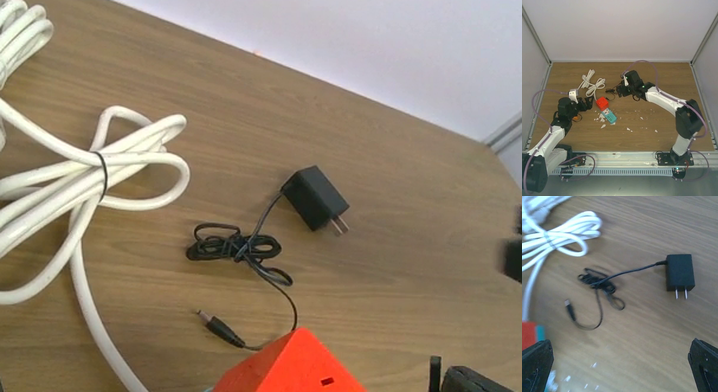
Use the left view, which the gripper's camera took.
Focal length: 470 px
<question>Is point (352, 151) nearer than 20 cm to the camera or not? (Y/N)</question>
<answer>N</answer>
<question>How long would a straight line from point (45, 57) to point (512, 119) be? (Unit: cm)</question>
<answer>I'd say 79.5 cm.</answer>
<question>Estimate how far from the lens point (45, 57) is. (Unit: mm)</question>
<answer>Close to 352 mm.</answer>
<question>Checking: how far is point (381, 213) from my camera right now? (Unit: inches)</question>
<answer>The camera is 19.4 in from point (381, 213).</answer>
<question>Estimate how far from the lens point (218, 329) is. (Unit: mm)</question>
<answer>278 mm, roughly.</answer>
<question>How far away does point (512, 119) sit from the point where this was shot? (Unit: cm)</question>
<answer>86.8 cm or so.</answer>
